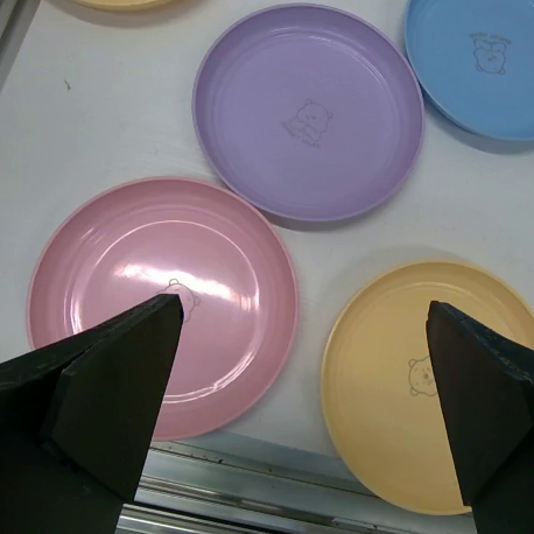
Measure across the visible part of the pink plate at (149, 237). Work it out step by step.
Physical size ≈ 19.8 cm
Edges: (66, 220), (275, 377)
Size in pixels = √((275 − 66)² + (377 − 220)²) = 261 px
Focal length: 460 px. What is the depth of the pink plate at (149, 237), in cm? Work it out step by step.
Depth = focal length × physical size ÷ size in pixels = 460 × 19.8 ÷ 261 = 34.9 cm
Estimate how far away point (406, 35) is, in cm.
41.9
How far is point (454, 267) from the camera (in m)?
0.39
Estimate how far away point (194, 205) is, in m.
0.37
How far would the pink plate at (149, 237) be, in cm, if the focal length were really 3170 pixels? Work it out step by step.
Depth = focal length × physical size ÷ size in pixels = 3170 × 19.8 ÷ 261 = 240.5 cm
